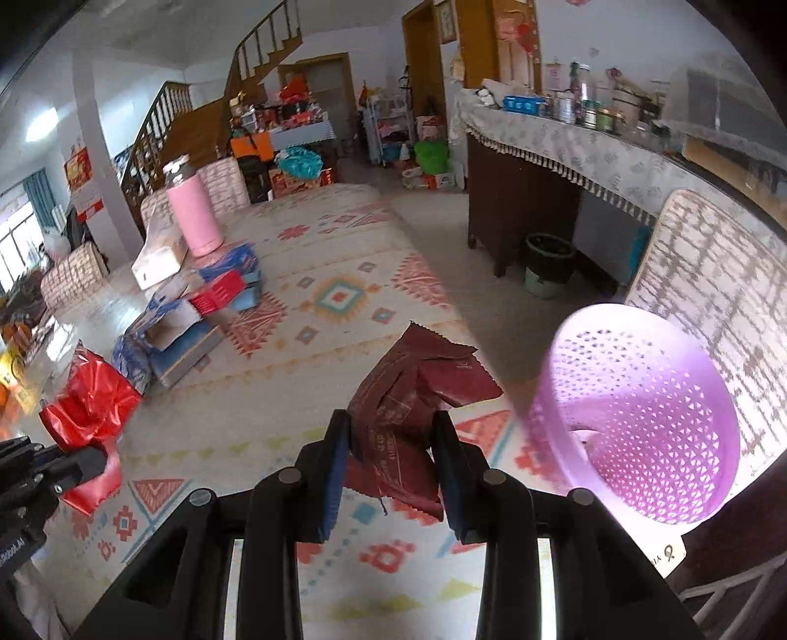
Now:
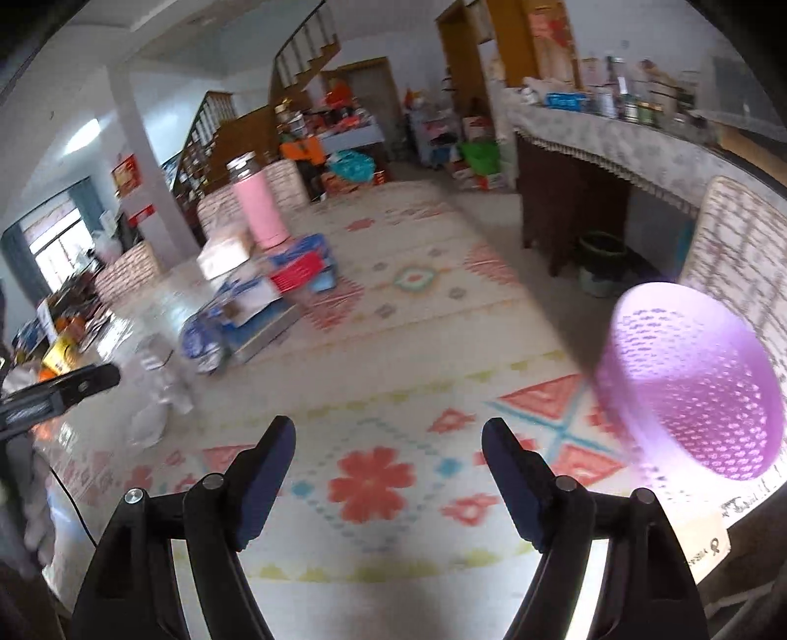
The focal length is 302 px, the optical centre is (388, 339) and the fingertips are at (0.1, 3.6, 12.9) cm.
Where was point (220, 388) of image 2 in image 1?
[146, 416]
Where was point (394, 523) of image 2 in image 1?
[313, 568]
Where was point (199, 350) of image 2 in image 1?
[126, 375]
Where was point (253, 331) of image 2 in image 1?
[176, 355]
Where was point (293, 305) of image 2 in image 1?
[215, 327]
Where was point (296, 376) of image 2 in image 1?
[217, 407]
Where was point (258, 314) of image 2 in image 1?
[180, 337]
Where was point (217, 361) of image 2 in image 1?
[142, 387]
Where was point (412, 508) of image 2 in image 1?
[330, 553]
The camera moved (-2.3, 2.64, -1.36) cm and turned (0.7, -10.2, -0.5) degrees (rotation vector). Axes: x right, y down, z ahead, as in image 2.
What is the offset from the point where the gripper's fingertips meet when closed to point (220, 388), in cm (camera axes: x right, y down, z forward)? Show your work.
In image 1: (146, 416)
Lens distortion: too large to triangulate
Depth ≈ 27.5 cm
Right of the camera ≈ -17.4 cm
Down from the camera ≈ 5.0 cm
Offset = (right, down, depth) − fingertips = (-17.4, 5.0, 27.5) − (0.1, 3.6, 12.9) = (-17.5, 1.4, 14.6) cm
If I closed now, would that point be between the fingertips? no
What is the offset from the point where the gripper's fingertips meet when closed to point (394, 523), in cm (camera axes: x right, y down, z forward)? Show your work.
In image 1: (313, 568)
Lens distortion: too large to triangulate
Depth ≈ 15.2 cm
Right of the camera ≈ 0.4 cm
Down from the camera ≈ 10.6 cm
Offset = (right, down, depth) − fingertips = (0.4, 10.6, 15.2) − (0.1, 3.6, 12.9) = (0.3, 7.0, 2.3) cm
If I closed now, would that point be between the fingertips? no
